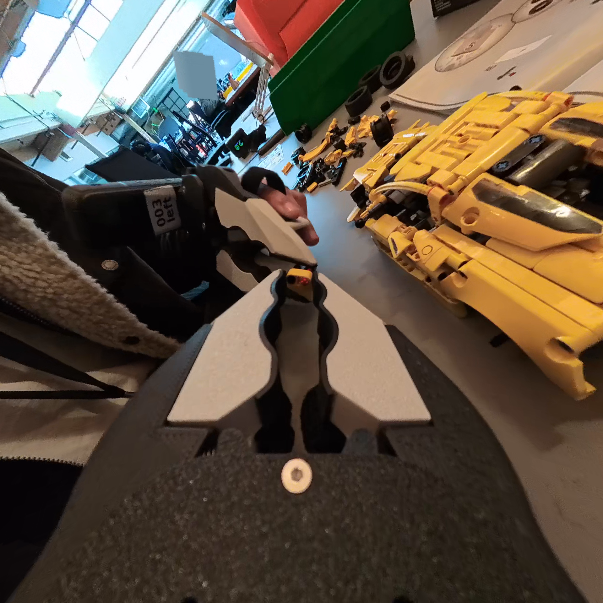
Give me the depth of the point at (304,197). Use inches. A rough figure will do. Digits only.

10

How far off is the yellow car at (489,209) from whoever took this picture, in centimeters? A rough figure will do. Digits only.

12

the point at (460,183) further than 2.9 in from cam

yes

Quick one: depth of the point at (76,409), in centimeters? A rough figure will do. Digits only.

23

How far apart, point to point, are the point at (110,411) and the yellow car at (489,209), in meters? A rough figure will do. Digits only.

0.34

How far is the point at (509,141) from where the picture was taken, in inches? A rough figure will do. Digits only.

5

